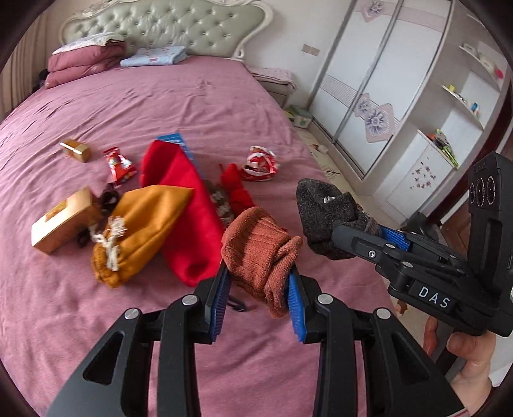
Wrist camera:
<question>Which edge of the photo, right or left, is the mustard drawstring pouch nearer to?</question>
<answer>Left</answer>
<question>If the camera panned left, would the mustard drawstring pouch's distance from the centre of the view grow?</question>
<answer>No</answer>
<question>If a depth map placed the mustard drawstring pouch at the distance where the crumpled red-and-white wrapper seen at (260, 163) really is, would the mapped distance for the mustard drawstring pouch be too high or too low?</question>
<answer>Too high</answer>
<question>After turning the picture upside down, would the red wrapper seen at (119, 165) end up nearer the bottom edge than the rust-brown knitted sock seen at (261, 249)?</question>
<answer>Yes</answer>
<question>If the red wrapper seen at (119, 165) were shoved to the right across the picture, would it head toward the middle or the edge?</question>
<answer>The middle</answer>
<question>Suppose both were swapped for identical balls at the same spots. Which ball would appear tinier, the crumpled red-and-white wrapper seen at (260, 163) or the mustard drawstring pouch?</question>
<answer>The crumpled red-and-white wrapper</answer>
